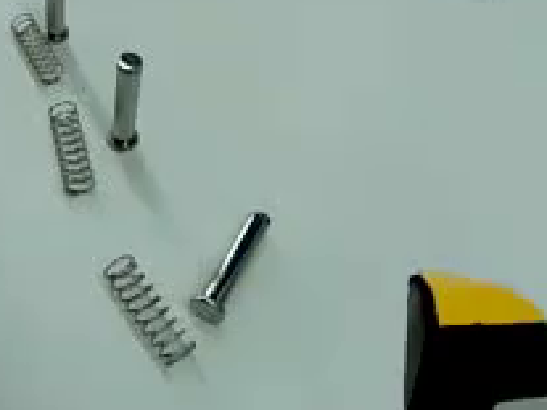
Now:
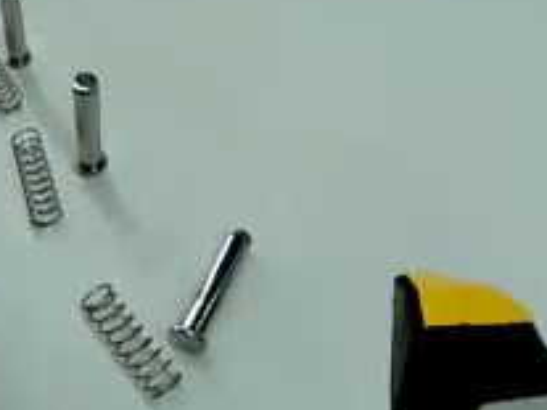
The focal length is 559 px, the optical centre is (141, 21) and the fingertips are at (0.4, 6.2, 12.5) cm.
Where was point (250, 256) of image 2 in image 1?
[267, 239]
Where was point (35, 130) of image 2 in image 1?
[73, 104]
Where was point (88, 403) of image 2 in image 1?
[105, 368]
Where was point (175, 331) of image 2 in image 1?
[197, 300]
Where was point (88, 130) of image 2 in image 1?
[125, 108]
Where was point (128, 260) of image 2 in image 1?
[152, 233]
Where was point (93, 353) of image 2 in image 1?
[112, 319]
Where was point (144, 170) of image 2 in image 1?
[173, 148]
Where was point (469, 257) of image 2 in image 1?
[474, 259]
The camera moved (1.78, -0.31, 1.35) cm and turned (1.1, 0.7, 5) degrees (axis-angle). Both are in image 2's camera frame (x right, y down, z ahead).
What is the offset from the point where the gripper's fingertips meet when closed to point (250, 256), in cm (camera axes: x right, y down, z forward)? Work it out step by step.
In image 1: (267, 239)
Lens distortion: too large to triangulate
Depth ≈ 23.2 cm
Right of the camera ≈ 4.9 cm
Down from the camera ≈ 10.6 cm
From the fingertips = (right, down, depth) - fingertips = (4.9, 10.6, 23.2) - (0.4, 6.2, 12.5) = (4.5, 4.4, 10.7) cm
Between the fingers? no
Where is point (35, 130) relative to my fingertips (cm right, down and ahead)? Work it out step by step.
In image 1: (73, 104)
Lens distortion: small
Without the rotation = (73, 104) rotated by (-1.1, -0.7, -5) degrees = (74, 121)
Shift in x = 74 - 35 = 39 px
Pixels from centre = 74 - 141 = -67 px
Depth = (focal length × move right - pixels from centre × move ahead) / shift = (559 × 1.78 - (-67) × 1.35) / 39 = (995.02 - (-90.45)) / 39 = 1085.47 / 39 = 27.8 cm
Right of the camera ≈ -5.4 cm
Down from the camera ≈ 5.6 cm
From the fingertips = (right, down, depth) - fingertips = (-5.4, 5.6, 27.8) - (0.4, 6.2, 12.5) = (-5.8, -0.6, 15.3) cm
Between the fingers? no
